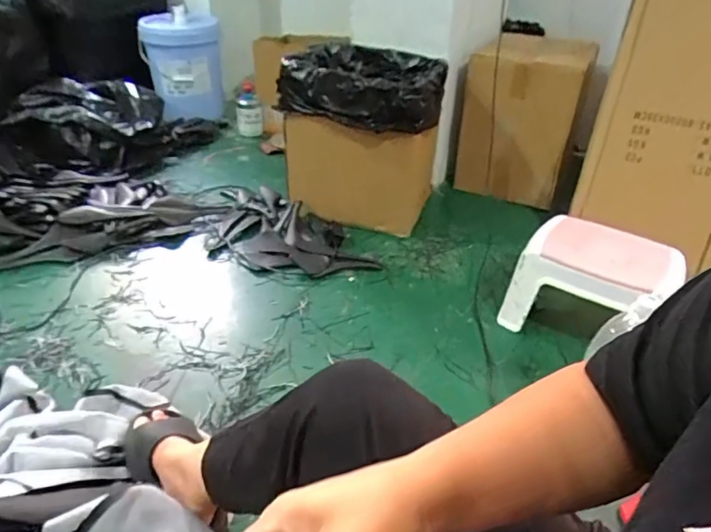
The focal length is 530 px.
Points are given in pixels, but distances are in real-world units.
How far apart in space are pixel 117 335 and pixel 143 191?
1.833 ft

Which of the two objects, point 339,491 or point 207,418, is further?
point 207,418

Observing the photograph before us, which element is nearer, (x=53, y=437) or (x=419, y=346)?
(x=53, y=437)

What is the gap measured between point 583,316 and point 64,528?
1.039 m

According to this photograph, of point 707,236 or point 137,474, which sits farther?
point 707,236

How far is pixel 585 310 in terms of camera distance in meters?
1.192

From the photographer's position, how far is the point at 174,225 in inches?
57.36

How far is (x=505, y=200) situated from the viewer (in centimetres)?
168.1

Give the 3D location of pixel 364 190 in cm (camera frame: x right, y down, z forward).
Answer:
(2.6, -21.6, 151.5)

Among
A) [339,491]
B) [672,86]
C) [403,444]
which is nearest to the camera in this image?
[339,491]

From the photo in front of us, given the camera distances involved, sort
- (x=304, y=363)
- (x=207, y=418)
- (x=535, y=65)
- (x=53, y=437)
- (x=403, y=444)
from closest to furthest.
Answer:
(x=403, y=444) → (x=53, y=437) → (x=207, y=418) → (x=304, y=363) → (x=535, y=65)

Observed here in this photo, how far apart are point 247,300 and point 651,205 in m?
1.021

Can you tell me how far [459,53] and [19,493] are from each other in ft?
4.893

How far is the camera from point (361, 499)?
285mm

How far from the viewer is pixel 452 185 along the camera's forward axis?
178.5 centimetres

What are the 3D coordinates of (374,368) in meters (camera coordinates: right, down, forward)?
(0.019, 0.103, 0.531)

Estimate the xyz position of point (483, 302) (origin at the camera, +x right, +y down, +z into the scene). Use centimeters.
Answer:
(30.3, 8.5, 125.1)

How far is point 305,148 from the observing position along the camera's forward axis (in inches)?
52.88

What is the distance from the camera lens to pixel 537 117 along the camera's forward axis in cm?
163.7

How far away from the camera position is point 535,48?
1.467 metres

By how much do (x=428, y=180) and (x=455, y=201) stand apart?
134 mm

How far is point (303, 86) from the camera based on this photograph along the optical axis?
131.0 centimetres

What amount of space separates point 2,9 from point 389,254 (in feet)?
4.517
